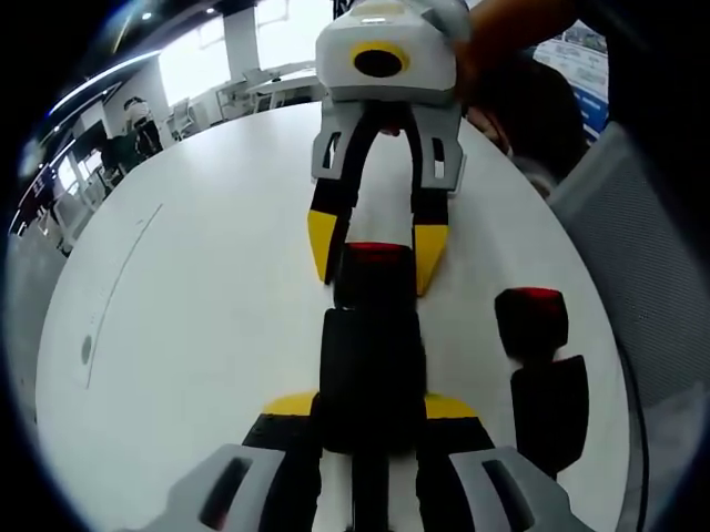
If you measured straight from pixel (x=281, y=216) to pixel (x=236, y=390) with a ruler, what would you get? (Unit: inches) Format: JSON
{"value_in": 6.2}
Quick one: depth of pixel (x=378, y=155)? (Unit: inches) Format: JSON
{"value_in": 10.8}
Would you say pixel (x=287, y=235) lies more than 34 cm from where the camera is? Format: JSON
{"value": false}
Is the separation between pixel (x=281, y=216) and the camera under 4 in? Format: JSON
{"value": false}
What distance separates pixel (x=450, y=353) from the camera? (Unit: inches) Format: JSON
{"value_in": 5.4}
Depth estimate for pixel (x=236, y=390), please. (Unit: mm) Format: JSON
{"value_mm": 123}
